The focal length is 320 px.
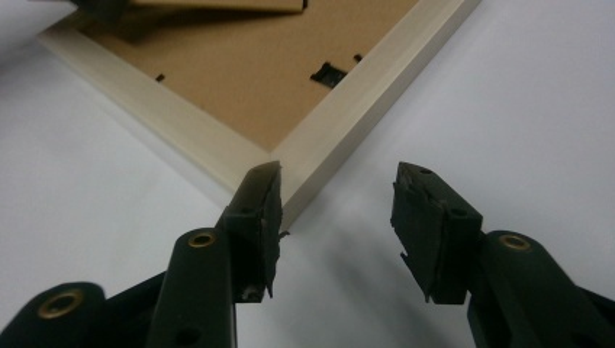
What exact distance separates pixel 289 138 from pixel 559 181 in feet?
0.39

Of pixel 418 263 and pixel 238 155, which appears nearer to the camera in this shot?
pixel 418 263

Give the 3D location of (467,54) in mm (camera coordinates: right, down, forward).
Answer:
(94, -70, 183)

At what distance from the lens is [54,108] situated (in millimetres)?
218

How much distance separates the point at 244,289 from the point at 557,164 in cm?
14.6

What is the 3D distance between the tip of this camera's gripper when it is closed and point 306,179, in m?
0.01

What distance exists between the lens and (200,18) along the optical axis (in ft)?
0.73

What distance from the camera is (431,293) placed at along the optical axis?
78mm

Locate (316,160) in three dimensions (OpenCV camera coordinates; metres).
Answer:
(0.004, -0.006, 0.136)

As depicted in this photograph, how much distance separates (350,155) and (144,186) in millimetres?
112

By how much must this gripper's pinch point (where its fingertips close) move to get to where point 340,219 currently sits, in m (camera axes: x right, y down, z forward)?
(0.006, 0.014, 0.030)

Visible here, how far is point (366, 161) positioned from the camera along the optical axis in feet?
0.51

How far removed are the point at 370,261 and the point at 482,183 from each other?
62 millimetres

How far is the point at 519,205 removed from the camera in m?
0.13

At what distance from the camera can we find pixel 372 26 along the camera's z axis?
0.612 ft

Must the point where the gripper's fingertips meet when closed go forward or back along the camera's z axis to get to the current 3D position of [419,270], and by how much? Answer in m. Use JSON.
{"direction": "back", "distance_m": 0.029}

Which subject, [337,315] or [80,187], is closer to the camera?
[337,315]

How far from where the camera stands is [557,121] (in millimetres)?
151

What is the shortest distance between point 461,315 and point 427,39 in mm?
133

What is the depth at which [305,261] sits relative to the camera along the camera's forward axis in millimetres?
135

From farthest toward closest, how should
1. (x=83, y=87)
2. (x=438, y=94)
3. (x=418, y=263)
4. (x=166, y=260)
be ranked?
1. (x=83, y=87)
2. (x=438, y=94)
3. (x=166, y=260)
4. (x=418, y=263)

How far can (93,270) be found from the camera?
0.15 metres

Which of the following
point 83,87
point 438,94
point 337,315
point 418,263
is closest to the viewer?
point 418,263

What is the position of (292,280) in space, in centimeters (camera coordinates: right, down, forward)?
(-0.6, 4.5, 13.2)

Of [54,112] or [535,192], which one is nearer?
[535,192]

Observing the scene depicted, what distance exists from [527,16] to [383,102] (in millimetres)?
119

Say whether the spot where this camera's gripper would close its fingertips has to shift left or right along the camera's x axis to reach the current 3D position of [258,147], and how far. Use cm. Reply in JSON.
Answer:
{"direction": "left", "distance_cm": 3.0}
